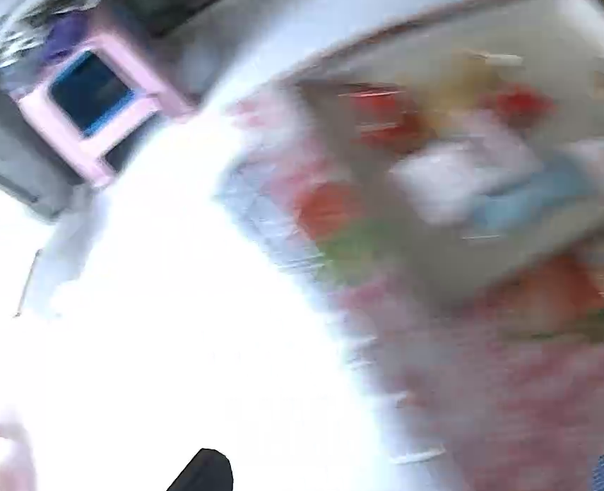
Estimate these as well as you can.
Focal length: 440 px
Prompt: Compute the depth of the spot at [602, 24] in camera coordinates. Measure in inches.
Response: ~11.3 in

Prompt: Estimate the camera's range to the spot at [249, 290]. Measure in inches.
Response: ~36.5 in

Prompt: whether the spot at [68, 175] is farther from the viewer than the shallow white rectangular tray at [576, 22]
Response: yes

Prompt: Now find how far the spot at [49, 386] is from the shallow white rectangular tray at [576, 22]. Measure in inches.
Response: ~52.0 in

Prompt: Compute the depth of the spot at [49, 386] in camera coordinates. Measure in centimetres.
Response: ~102.6 cm

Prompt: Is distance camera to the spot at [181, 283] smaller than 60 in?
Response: yes

